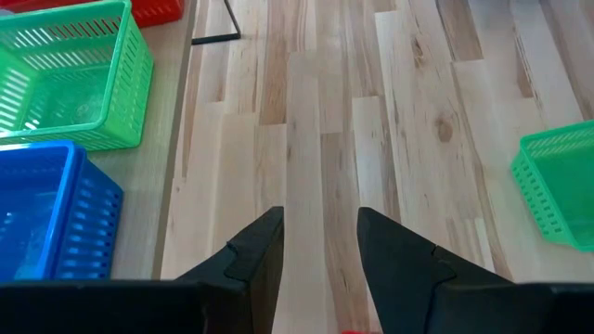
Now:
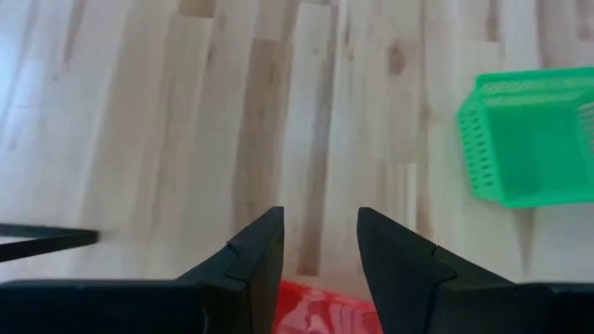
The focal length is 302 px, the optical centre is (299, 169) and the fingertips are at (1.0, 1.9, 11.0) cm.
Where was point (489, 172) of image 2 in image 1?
[555, 218]
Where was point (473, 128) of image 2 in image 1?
[529, 180]
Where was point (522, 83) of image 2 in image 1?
[567, 134]
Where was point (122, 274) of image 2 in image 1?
out of view
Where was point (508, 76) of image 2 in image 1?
[551, 133]
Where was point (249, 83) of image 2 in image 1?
[323, 170]
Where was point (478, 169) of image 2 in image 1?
[544, 216]
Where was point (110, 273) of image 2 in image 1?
out of view
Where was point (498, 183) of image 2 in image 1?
[565, 227]
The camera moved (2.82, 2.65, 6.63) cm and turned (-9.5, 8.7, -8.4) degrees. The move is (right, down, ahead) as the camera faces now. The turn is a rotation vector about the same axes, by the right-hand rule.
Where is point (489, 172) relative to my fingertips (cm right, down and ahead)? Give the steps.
Match in image 1: (555, 218)
Lens distortion: small, but the shift is too small to rely on once the turn is undone
Estimated depth ~ 25.2 cm
Right of the camera ~ 16.1 cm
Down from the camera ~ 0.2 cm
From the fingertips = (right, down, depth) - fingertips = (16.1, 0.2, 25.2) - (1.0, 1.9, 11.0) = (15.1, -1.7, 14.2) cm
Is that point where the fingertips would close? no
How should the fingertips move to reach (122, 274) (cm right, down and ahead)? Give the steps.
Match in image 1: out of view, so can't triangulate
Estimated depth ~ 26.5 cm
Right of the camera ~ -15.7 cm
Down from the camera ~ 9.3 cm
From the fingertips = (right, down, depth) - fingertips = (-15.7, 9.3, 26.5) - (1.0, 1.9, 11.0) = (-16.7, 7.4, 15.5) cm
Is that point where the fingertips would close? no
